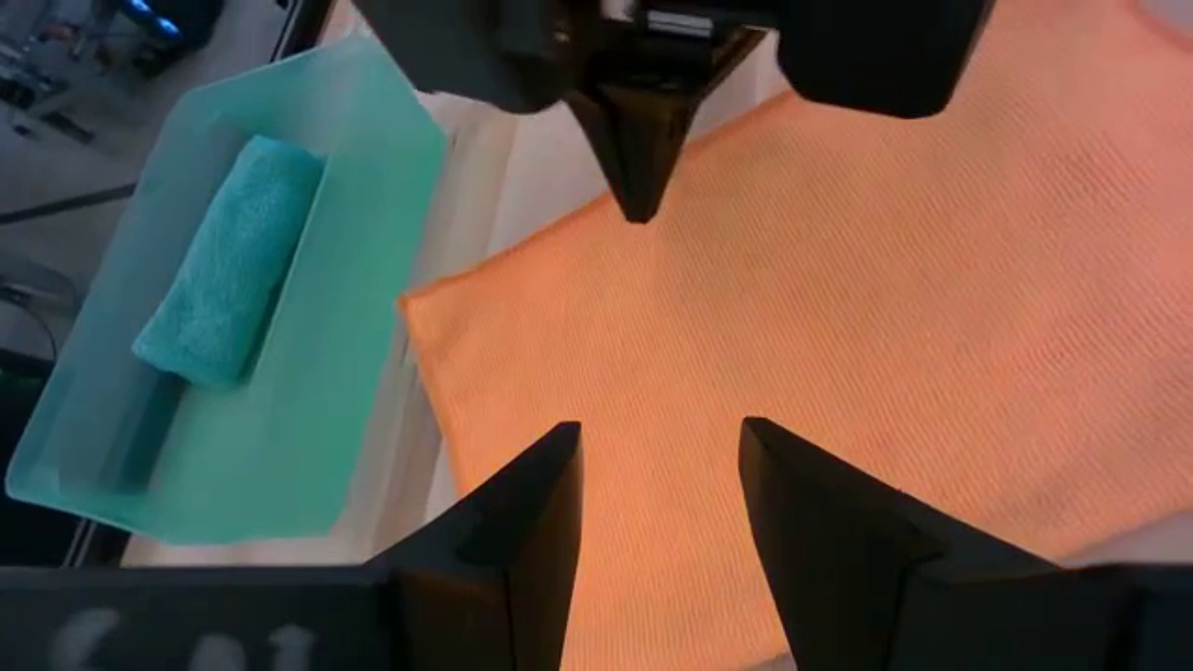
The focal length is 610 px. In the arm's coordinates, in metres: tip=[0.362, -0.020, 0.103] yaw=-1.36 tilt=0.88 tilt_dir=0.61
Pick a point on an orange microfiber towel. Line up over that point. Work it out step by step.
Orange microfiber towel: at (901, 286)
Going straight down, the gripper lands at: (775, 528)
Gap right in the picture: about 0.053 m
Gap up in the picture: about 0.078 m
Picture right, in the arm's axes = (cos(yaw), sin(yaw)) = (cos(-1.36), sin(-1.36)) = (0.209, -0.978)
Picture up, in the arm's axes = (-sin(yaw), cos(yaw)) = (0.978, 0.209)
Move = gap right * picture right + gap up * picture up = 0.053 * (0.209, -0.978) + 0.078 * (0.978, 0.209) = (0.087, -0.036) m
Target = tip + move = (0.362, -0.020) + (0.087, -0.036) = (0.449, -0.056) m
Distance to move = sqrt(0.087^2 + (-0.036)^2) = 0.094 m
Lined up to begin with (within 0.02 m)? 0.094 >= 0.02, so no
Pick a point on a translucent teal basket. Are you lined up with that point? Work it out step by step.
Translucent teal basket: at (192, 465)
Going straight down, the gripper lands at: (775, 528)
Gap right in the picture: about -0.330 m
Gap up in the picture: about 0.054 m
Picture right, in the arm's axes = (cos(yaw), sin(yaw)) = (cos(-1.36), sin(-1.36)) = (0.209, -0.978)
Picture up, in the arm's axes = (-sin(yaw), cos(yaw)) = (0.978, 0.209)
Move = gap right * picture right + gap up * picture up = -0.330 * (0.209, -0.978) + 0.054 * (0.978, 0.209) = (-0.016, 0.334) m
Target = tip + move = (0.362, -0.020) + (-0.016, 0.334) = (0.346, 0.314) m
Distance to move = sqrt((-0.016)^2 + 0.334^2) = 0.334 m
Lined up (within 0.02 m)? 0.334 >= 0.02, so no
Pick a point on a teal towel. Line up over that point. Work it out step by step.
Teal towel: at (196, 342)
Going straight down, the gripper lands at: (775, 528)
Gap right in the picture: about -0.305 m
Gap up in the picture: about 0.116 m
Picture right, in the arm's axes = (cos(yaw), sin(yaw)) = (cos(-1.36), sin(-1.36)) = (0.209, -0.978)
Picture up, in the arm's axes = (-sin(yaw), cos(yaw)) = (0.978, 0.209)
Move = gap right * picture right + gap up * picture up = -0.305 * (0.209, -0.978) + 0.116 * (0.978, 0.209) = (0.050, 0.323) m
Target = tip + move = (0.362, -0.020) + (0.050, 0.323) = (0.412, 0.303) m
Distance to move = sqrt(0.050^2 + 0.323^2) = 0.327 m
Lined up to begin with (within 0.02 m)? 0.327 >= 0.02, so no
